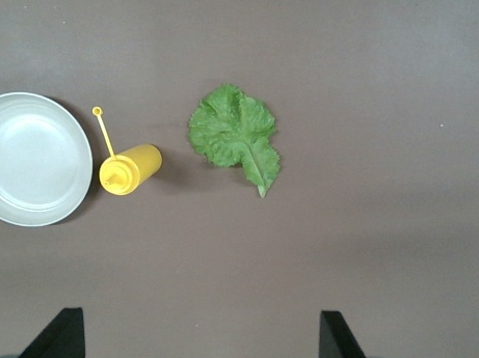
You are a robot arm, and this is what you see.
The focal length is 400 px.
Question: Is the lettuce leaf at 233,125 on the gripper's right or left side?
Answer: Right.

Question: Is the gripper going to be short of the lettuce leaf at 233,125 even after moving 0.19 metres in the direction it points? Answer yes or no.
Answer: Yes.

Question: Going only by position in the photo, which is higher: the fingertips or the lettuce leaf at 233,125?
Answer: The lettuce leaf at 233,125.

